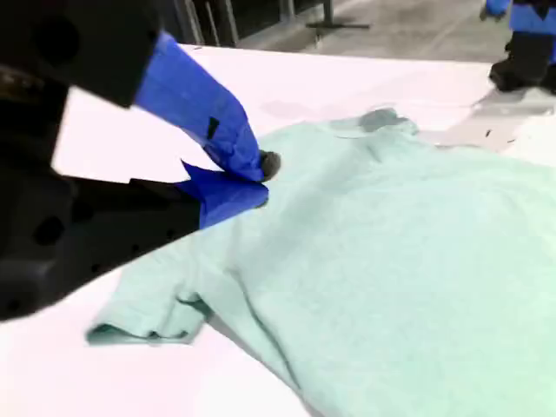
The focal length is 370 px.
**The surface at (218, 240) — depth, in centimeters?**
It's roughly 24.9 centimeters from the lens.

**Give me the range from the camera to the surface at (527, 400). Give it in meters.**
Close to 0.154 meters.

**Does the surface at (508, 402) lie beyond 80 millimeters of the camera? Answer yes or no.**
yes

